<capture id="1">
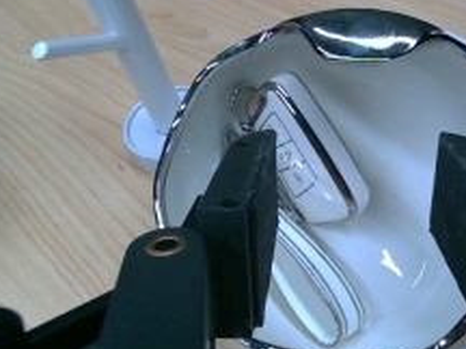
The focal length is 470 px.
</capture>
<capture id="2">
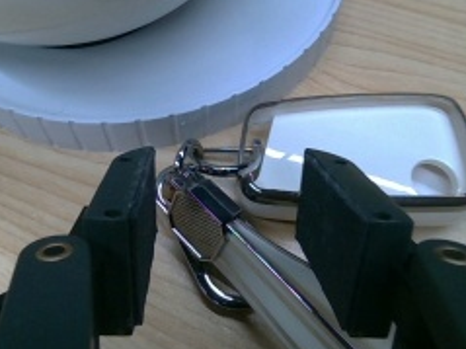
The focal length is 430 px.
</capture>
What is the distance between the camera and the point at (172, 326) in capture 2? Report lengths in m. Depth: 0.111 m.
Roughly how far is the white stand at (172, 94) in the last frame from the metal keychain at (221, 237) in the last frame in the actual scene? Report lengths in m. ~0.050 m
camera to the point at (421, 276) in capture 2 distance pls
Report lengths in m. Roughly 0.066 m.
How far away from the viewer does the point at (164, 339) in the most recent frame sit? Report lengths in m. Its depth is about 0.109 m.
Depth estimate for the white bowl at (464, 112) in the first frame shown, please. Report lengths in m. The depth is 0.164 m.
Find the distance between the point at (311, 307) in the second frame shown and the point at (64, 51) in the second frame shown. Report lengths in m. About 0.110 m, straight-line.
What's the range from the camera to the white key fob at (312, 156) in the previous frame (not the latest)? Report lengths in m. It's about 0.187 m away.
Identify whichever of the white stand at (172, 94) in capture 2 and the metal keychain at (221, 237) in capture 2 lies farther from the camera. The white stand is further away.
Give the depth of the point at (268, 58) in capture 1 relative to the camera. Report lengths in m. I'd say 0.178 m.
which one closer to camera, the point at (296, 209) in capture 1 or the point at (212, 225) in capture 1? It looks like the point at (212, 225) in capture 1 is nearer.
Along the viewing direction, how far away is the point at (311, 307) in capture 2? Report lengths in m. Around 0.094 m.
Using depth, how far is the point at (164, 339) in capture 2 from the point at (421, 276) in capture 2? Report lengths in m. I'd say 0.069 m.
